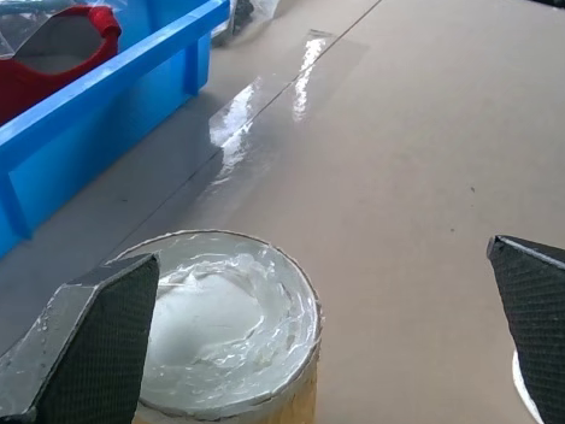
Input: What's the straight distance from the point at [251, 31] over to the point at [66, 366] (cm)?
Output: About 41.6cm apart.
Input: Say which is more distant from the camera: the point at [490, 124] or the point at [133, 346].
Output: The point at [490, 124] is farther.
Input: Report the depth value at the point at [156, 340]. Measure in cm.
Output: The depth is 10.4cm.
